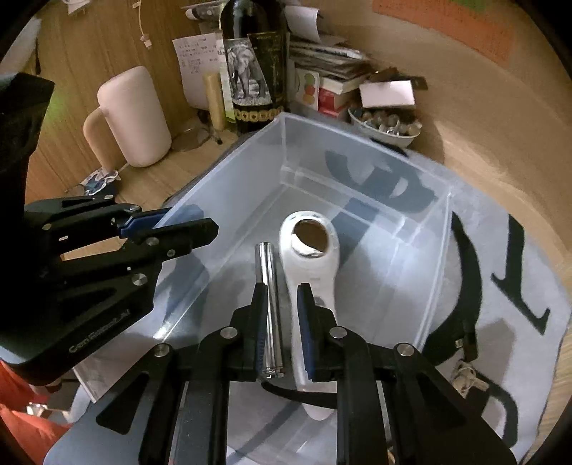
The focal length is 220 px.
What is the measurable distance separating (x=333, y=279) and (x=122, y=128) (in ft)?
1.03

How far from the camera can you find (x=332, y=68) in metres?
0.20

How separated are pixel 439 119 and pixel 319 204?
25.0 centimetres

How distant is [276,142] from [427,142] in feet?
0.87

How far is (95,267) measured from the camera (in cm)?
7.1

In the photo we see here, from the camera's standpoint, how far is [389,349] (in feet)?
0.23

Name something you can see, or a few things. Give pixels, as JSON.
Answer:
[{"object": "silver tube", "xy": [270, 286]}]

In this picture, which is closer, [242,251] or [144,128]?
[242,251]

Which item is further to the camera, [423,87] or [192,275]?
[423,87]

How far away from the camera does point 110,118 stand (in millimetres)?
195

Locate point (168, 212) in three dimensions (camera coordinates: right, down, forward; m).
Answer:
(-0.068, -0.015, 0.123)

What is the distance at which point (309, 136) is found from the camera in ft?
0.59

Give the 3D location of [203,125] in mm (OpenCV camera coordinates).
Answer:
(-137, -202, 343)

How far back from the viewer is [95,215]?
0.313ft

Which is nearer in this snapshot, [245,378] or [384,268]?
[245,378]

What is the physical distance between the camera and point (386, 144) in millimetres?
243

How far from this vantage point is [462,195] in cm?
21.9
